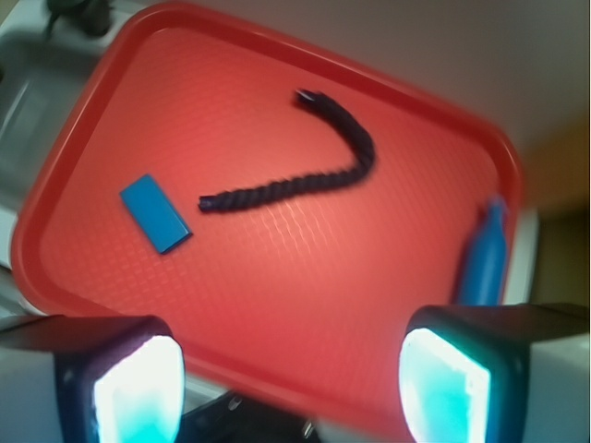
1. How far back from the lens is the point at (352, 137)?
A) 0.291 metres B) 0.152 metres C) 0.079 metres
A) 0.291 metres
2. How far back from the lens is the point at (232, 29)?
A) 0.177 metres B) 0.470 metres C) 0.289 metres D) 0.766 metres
C) 0.289 metres
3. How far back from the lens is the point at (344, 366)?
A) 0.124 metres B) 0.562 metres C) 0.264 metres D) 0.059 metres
C) 0.264 metres
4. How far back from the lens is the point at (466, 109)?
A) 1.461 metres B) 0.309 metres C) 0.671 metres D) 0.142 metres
B) 0.309 metres
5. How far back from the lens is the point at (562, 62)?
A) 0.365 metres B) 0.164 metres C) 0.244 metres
C) 0.244 metres
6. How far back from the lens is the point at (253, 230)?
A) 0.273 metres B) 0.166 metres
A) 0.273 metres
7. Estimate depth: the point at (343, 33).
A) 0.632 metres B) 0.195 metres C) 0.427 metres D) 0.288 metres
D) 0.288 metres
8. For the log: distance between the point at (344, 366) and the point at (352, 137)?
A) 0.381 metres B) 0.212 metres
B) 0.212 metres
